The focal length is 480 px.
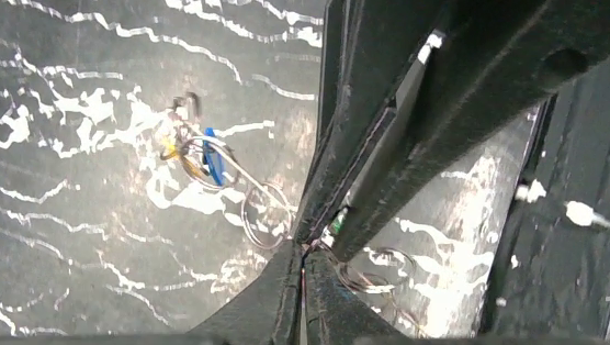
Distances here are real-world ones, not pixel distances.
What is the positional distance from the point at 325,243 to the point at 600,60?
3.27 inches

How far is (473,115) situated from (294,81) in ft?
0.751

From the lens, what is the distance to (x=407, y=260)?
0.281 metres

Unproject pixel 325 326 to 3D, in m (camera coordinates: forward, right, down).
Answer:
(0.080, 0.004, 0.026)

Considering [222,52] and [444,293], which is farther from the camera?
[222,52]

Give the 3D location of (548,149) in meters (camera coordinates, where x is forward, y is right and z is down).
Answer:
(0.301, 0.156, -0.014)

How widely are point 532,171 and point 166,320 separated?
0.243 metres

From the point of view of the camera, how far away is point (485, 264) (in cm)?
27.9

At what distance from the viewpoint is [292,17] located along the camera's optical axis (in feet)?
1.098

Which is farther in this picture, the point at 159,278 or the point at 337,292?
the point at 159,278

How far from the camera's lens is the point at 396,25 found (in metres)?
0.093

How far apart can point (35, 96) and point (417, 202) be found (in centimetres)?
26.4

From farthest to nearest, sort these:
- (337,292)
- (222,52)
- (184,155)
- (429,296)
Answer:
1. (222,52)
2. (184,155)
3. (429,296)
4. (337,292)

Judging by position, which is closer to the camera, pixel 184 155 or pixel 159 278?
pixel 159 278

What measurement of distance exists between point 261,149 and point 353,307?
223 millimetres

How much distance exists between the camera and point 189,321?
0.905 ft

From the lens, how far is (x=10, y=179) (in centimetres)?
30.7

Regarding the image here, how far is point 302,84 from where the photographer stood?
0.319m

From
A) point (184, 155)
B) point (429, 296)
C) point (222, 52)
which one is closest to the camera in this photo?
point (429, 296)

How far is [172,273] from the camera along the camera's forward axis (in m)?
0.285

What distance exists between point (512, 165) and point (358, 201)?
0.202 meters

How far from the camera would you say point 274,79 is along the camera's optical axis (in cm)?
32.1

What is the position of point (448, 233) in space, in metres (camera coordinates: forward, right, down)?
(0.285, 0.087, 0.037)
